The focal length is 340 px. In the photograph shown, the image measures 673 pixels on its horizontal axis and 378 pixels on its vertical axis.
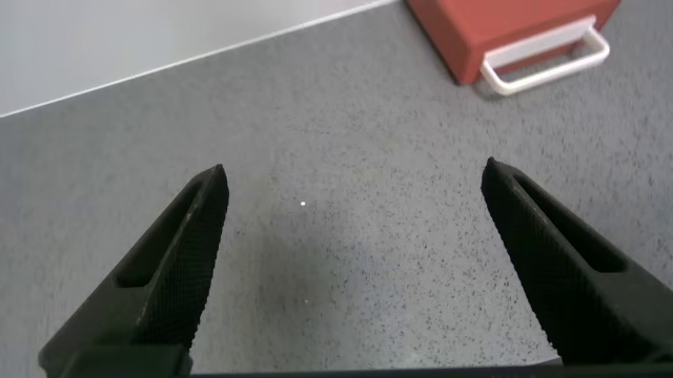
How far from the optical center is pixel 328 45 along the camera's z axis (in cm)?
55.0

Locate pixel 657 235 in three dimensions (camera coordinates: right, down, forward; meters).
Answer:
(0.353, 0.052, 0.362)

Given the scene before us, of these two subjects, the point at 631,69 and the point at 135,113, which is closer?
the point at 631,69

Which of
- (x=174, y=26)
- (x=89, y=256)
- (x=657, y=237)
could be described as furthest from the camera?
(x=174, y=26)

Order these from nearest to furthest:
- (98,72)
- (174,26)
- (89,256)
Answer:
(89,256)
(174,26)
(98,72)

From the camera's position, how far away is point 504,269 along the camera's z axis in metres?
0.370

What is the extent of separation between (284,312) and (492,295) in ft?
0.745

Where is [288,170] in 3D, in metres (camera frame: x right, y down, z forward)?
(-0.056, -0.023, 0.460)

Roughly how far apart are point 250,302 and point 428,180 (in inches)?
10.26

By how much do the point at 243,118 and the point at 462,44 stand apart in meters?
0.318

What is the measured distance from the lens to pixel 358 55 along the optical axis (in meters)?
0.532

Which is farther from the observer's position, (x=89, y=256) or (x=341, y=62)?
(x=341, y=62)

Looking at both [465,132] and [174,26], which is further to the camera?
[174,26]

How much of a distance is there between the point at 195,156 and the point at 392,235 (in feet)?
0.991

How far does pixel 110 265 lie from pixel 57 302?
7.7 centimetres

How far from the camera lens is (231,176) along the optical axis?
1.538ft

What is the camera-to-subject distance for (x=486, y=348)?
0.340 m

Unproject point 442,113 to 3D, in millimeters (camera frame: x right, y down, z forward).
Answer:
(153, -101, 464)

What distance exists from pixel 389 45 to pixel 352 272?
356mm

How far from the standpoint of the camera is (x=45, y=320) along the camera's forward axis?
1.370ft

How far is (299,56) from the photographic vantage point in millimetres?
549

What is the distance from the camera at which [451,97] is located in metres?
0.473

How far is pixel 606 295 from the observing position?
0.069 m
